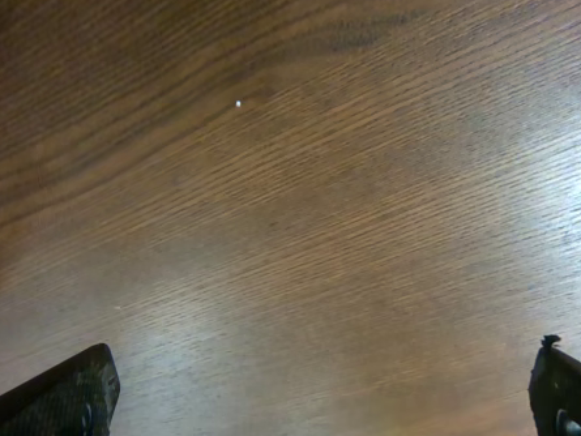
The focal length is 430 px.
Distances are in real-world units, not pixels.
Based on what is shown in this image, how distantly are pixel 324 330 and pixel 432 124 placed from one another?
0.421 feet

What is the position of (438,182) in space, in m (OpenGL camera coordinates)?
(0.066, 0.016, -0.184)

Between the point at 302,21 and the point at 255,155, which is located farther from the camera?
the point at 255,155

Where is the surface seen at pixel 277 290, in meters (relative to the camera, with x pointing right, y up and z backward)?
(-0.006, -0.038, -0.227)

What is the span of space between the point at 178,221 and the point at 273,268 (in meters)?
0.053

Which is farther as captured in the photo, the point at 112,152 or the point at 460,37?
the point at 112,152

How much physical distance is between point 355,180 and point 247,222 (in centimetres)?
5.7

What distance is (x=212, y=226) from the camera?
21.2 centimetres

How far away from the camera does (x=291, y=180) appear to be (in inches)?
7.62

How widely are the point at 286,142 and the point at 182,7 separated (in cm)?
6.6

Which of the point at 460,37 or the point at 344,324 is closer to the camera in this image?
the point at 460,37

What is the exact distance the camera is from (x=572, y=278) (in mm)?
199

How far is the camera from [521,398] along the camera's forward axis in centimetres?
24.5

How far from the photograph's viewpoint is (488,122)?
16.7cm

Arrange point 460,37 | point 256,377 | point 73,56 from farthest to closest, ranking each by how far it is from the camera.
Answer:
point 256,377, point 73,56, point 460,37

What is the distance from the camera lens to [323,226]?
204 millimetres

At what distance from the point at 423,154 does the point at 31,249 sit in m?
0.207

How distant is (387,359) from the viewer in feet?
0.797

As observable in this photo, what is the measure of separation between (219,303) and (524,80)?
18.3cm

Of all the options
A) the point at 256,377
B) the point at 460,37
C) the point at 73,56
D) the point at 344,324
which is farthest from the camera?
the point at 256,377

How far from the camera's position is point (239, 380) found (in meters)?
0.268

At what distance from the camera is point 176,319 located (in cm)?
24.8

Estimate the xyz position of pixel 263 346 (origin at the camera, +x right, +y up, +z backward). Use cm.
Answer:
(-1.5, -7.5, -25.0)
